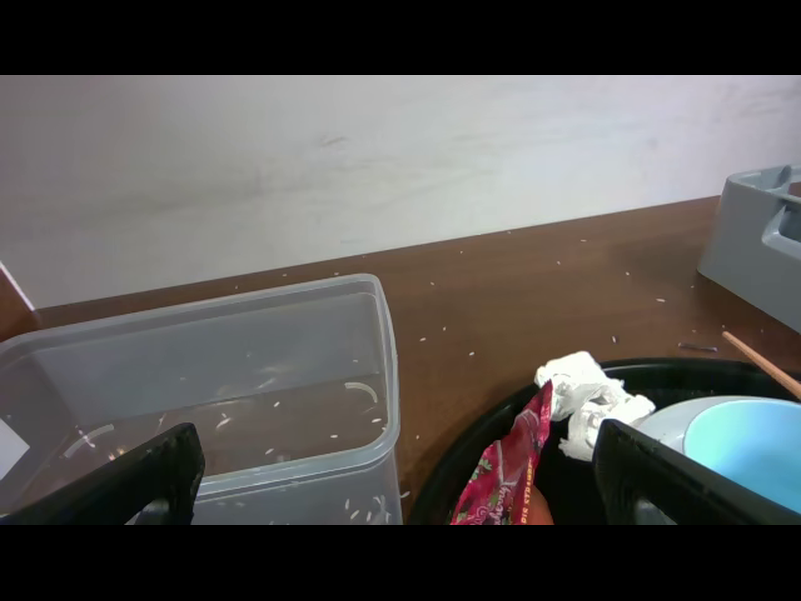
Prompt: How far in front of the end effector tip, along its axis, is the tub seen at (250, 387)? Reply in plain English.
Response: Along the gripper's pointing direction, the tub seen at (250, 387) lies ahead of the fingertips by 9.1 inches.

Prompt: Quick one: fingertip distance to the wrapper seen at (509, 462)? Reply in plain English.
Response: The distance separating the wrapper seen at (509, 462) from the fingertips is 7.3 inches.

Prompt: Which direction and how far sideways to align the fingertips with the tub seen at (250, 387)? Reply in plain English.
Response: The lateral move that lines the hand up with the tub seen at (250, 387) is 5.5 inches left.

